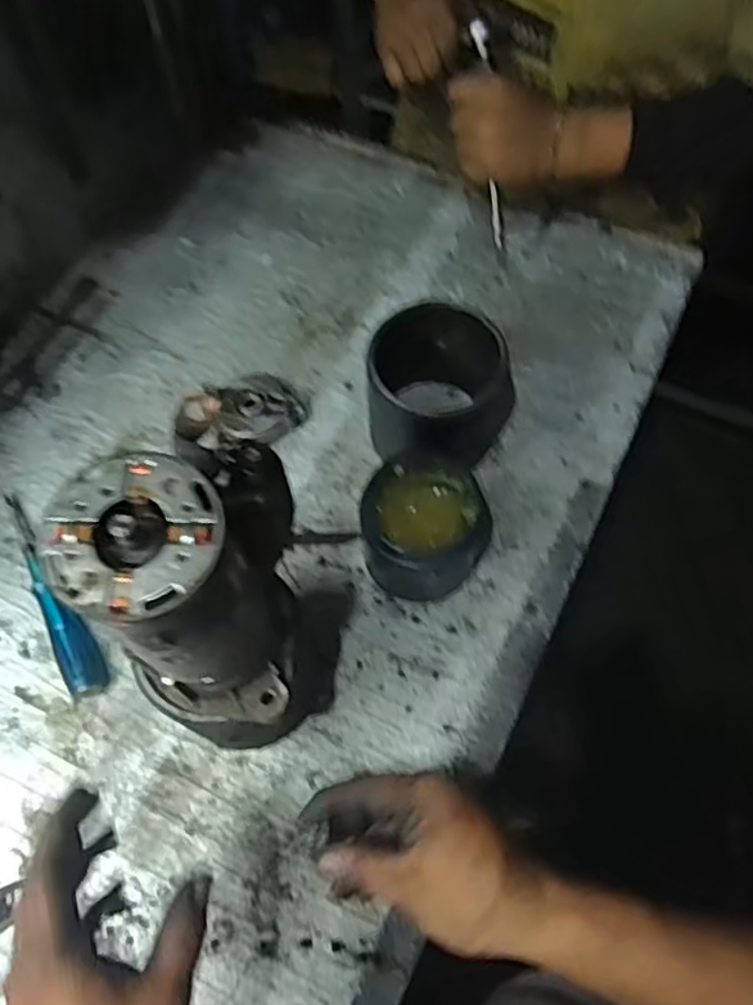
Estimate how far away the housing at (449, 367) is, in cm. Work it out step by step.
Endpoints: (443, 301), (443, 456)
Actual span ≈ 12.9 cm
Span in the image = 456 − 301 = 155 px
Focal length ≈ 750 px
Distance from the camera = focal length × actual span ÷ span in the image = 750 × 12.9 ÷ 155 = 62.4 cm
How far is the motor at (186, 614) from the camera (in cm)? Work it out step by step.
Endpoints: (242, 442), (242, 750)
Actual span ≈ 16.0 cm
Span in the image = 750 − 442 = 308 px
Distance from the camera = focal length × actual span ÷ span in the image = 750 × 16.0 ÷ 308 = 39.0 cm
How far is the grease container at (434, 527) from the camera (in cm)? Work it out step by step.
Endpoints: (422, 452), (422, 603)
Actual span ≈ 11.8 cm
Span in the image = 603 − 452 = 151 px
Distance from the camera = focal length × actual span ÷ span in the image = 750 × 11.8 ÷ 151 = 58.6 cm
